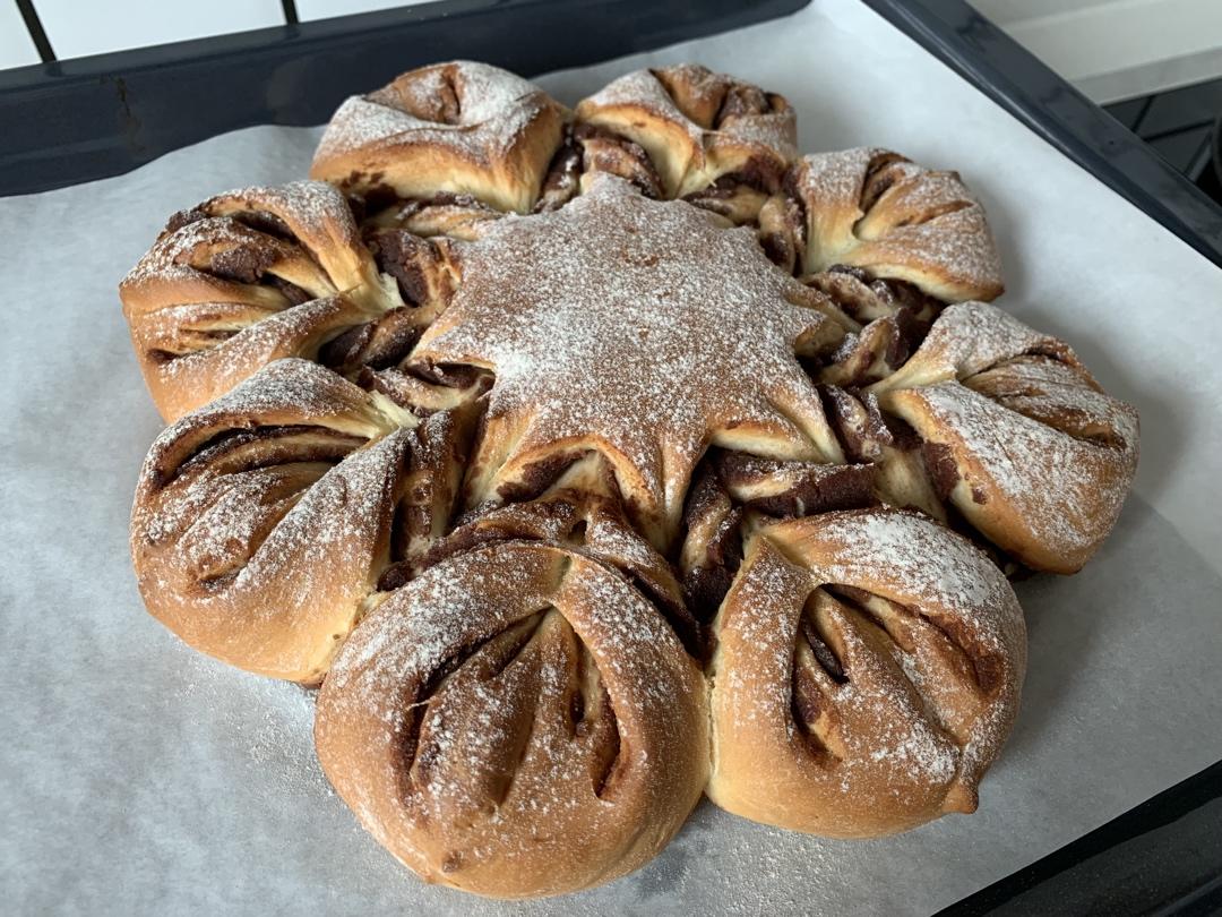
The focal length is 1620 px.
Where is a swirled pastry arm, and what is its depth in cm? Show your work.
Position in the image: (517, 725)
Opposite edges: (319, 703), (704, 744)
Apparent size = √((704 − 319)² + (744 − 703)²) = 387 px
True size ≈ 10.0 cm
Distance from the camera = focal length × true size / apparent size = 1620 × 10.0 / 387 = 41.9 cm
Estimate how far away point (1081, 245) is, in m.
0.600
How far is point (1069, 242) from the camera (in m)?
0.603
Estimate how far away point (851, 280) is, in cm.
54.2
